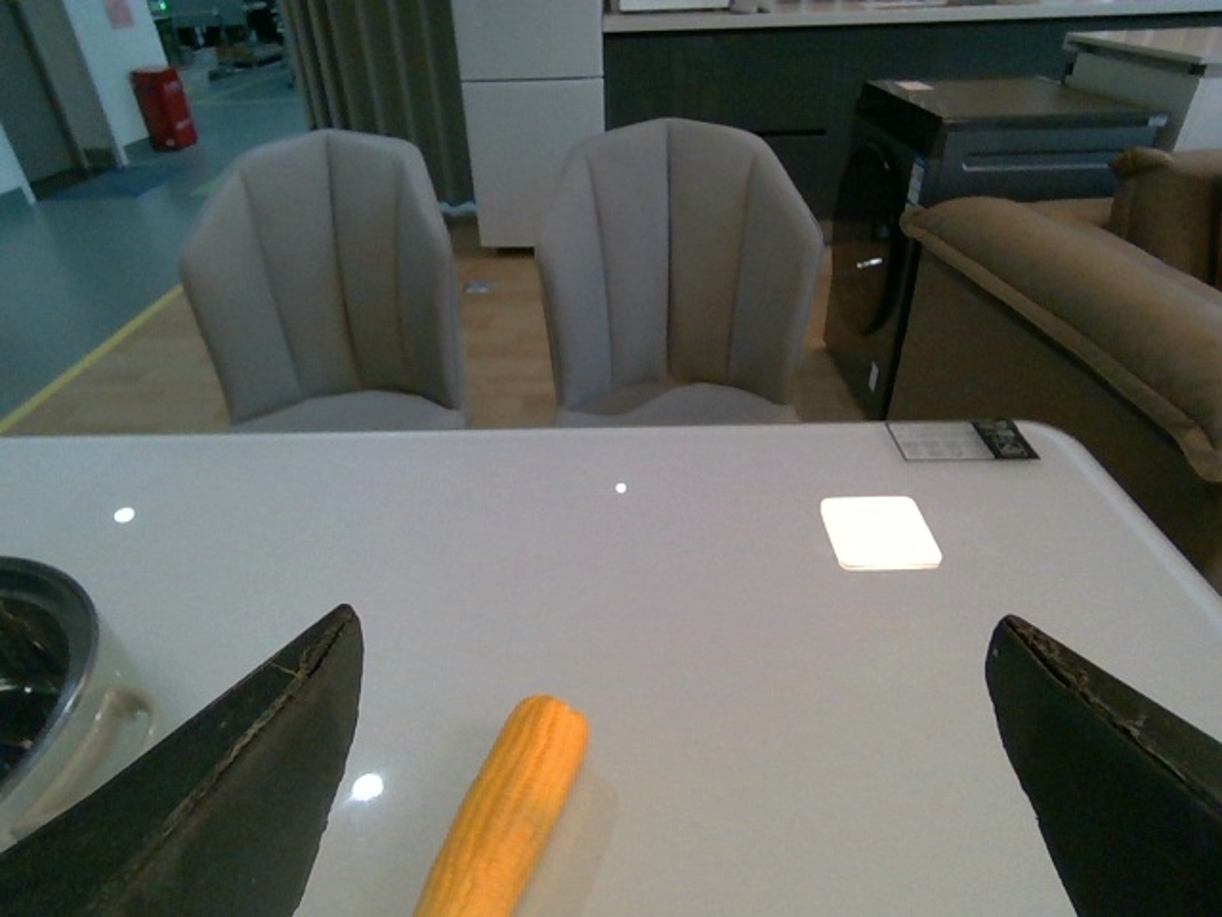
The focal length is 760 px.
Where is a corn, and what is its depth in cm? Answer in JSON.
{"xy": [506, 812], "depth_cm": 38.8}
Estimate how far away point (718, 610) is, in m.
0.597
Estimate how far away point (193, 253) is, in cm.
116.8
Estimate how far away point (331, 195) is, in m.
1.214
